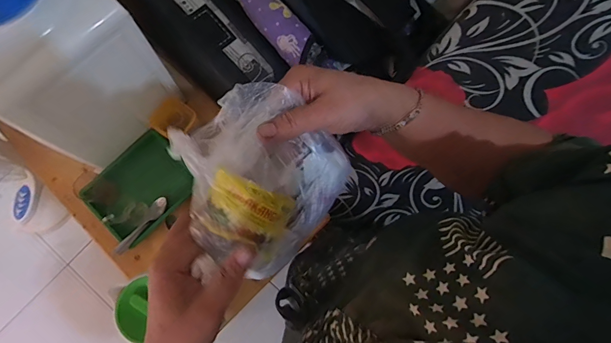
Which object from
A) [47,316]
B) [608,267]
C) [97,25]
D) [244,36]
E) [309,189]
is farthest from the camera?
[47,316]

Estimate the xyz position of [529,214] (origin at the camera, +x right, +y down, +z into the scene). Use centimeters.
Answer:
(14.8, 2.8, 24.4)

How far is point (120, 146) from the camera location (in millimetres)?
932

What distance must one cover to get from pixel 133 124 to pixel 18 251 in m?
0.695

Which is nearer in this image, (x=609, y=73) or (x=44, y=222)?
(x=609, y=73)

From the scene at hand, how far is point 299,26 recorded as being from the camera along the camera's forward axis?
2.570 ft

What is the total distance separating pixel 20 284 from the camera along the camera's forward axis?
1207mm

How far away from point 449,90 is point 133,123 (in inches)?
30.77

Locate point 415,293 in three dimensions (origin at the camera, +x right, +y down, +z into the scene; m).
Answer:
(0.079, 0.087, 0.264)

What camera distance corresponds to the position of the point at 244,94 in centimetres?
30.5

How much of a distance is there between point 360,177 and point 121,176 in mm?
620

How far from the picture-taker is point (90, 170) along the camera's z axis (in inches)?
38.43

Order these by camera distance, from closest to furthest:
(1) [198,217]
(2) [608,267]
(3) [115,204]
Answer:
(2) [608,267]
(1) [198,217]
(3) [115,204]

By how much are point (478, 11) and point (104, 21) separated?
2.474 feet

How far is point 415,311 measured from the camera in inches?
9.95

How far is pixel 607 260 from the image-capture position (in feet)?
0.664

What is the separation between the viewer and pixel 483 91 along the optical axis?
2.754 feet

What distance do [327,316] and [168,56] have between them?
87.1 cm

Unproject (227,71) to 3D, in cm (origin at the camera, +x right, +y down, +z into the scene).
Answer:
(-17.0, -21.8, 80.6)

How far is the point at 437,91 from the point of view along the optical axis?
2.916ft

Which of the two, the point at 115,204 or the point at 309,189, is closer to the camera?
the point at 309,189

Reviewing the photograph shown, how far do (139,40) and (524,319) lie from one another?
2.648 feet

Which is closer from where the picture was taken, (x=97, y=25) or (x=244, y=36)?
(x=97, y=25)
